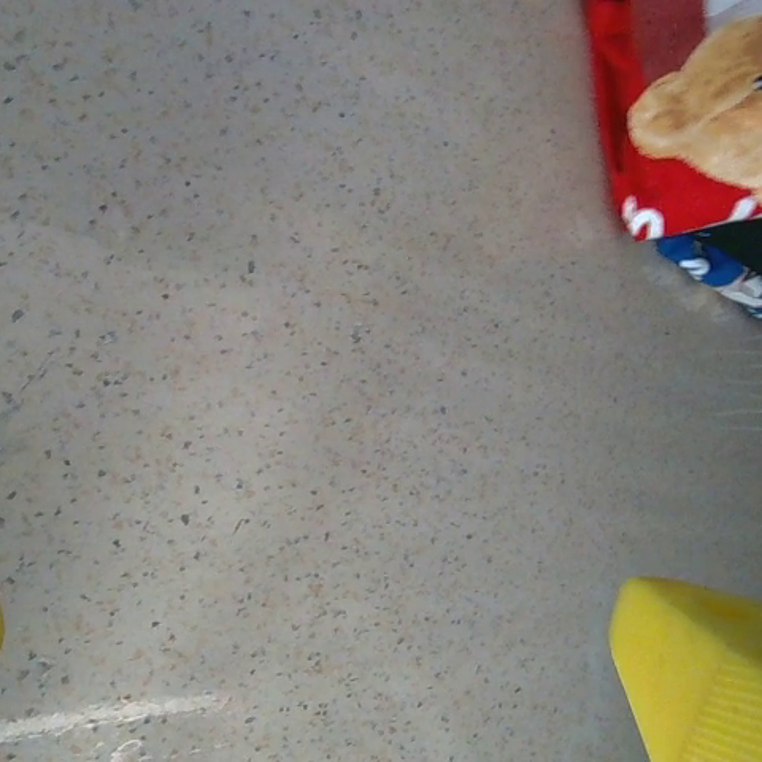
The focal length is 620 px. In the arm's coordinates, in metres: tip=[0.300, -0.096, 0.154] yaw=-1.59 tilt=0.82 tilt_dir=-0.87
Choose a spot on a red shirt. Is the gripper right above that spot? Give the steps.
Red shirt: pixel (677, 127)
Going straight down, the gripper lands at: (36, 494)
Error right in the image ≈ 0.360 m
Error up in the image ≈ 0.202 m
Image right, in the arm's axes = (cos(yaw), sin(yaw)) = (cos(-1.59), sin(-1.59)) = (-0.019, -1.000)
Image up, in the arm's axes = (-sin(yaw), cos(yaw)) = (1.000, -0.019)
Move = error right * image right + error up * image up = 0.360 * (-0.019, -1.000) + 0.202 * (1.000, -0.019) = (0.195, -0.364) m
Target = tip + move = (0.300, -0.096) + (0.195, -0.364) = (0.495, -0.460) m
Distance to move = sqrt(0.195^2 + (-0.364)^2) = 0.413 m
Lined up (within 0.02 m)? 0.413 >= 0.02, so no
